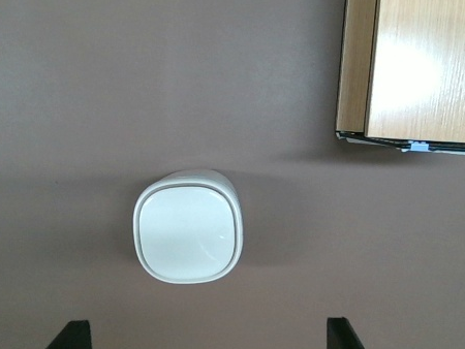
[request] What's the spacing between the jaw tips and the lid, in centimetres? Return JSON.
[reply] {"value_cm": 33.4}
